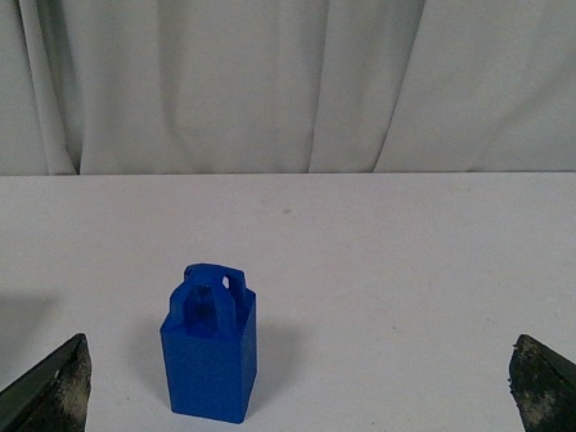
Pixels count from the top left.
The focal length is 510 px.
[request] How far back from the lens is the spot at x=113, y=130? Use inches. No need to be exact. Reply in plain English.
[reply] It's about 22 inches away.
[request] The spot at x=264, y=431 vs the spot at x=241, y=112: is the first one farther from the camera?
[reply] no
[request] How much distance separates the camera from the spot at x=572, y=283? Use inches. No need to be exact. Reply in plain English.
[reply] About 17 inches.
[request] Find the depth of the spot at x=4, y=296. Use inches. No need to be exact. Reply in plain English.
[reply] 16 inches, roughly.
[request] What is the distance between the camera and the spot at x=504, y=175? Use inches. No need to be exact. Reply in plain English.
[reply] Estimated at 24 inches.
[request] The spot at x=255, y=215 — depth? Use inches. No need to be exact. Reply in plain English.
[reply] It's 21 inches away.
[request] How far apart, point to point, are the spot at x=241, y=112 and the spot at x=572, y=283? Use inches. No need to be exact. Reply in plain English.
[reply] Somewhere around 14 inches.
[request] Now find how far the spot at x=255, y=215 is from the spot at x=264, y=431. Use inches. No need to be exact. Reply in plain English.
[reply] Somewhere around 10 inches.
